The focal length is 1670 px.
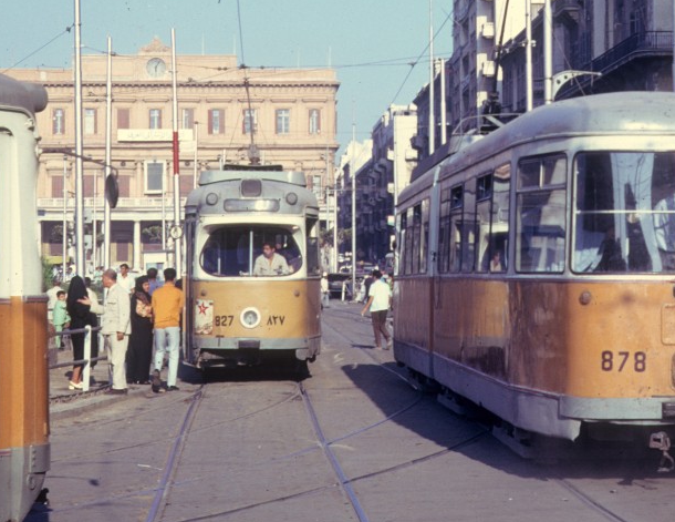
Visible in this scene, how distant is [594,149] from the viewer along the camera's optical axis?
13226mm

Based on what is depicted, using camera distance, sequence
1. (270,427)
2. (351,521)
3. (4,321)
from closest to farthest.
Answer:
(4,321), (351,521), (270,427)

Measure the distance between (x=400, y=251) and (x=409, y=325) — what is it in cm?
206

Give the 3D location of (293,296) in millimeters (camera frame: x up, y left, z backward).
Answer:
(-523, 648, -24742)

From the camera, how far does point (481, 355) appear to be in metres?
16.1

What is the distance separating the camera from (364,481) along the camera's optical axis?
1372 cm

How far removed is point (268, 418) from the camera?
19.8 meters

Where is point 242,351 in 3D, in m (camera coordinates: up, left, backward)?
(-1.36, 1.42, -25.00)

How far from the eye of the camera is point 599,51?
68.1m

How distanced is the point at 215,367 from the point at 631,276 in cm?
1747

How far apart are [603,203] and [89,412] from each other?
31.7 ft

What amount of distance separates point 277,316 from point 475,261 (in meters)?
8.45

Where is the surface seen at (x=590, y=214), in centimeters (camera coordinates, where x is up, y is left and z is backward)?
(37, -197, -1320)

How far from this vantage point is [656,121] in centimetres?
1320

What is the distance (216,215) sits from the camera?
24794 mm

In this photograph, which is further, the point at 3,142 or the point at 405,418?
the point at 405,418

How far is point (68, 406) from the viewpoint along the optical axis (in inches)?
830

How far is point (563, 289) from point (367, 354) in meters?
21.6

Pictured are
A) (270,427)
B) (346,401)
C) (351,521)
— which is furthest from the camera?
(346,401)

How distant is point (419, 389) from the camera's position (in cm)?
2395

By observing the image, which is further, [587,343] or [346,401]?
[346,401]

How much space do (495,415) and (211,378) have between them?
11.6 m

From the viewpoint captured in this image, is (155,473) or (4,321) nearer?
(4,321)
